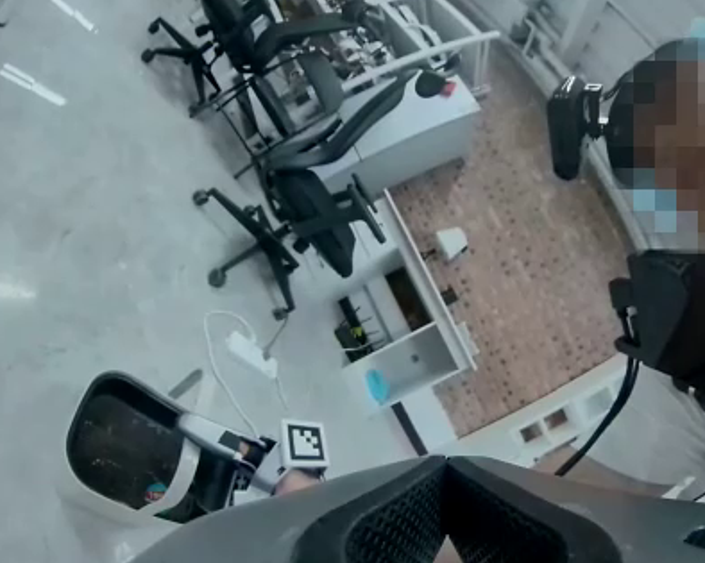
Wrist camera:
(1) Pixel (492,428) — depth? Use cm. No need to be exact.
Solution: 161 cm
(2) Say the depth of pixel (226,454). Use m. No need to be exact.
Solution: 0.28 m
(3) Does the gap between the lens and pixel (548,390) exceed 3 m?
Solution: no
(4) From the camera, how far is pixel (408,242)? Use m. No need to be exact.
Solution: 1.57 m
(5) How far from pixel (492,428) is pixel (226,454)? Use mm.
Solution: 1977 mm
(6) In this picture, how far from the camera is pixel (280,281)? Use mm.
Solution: 1288 mm
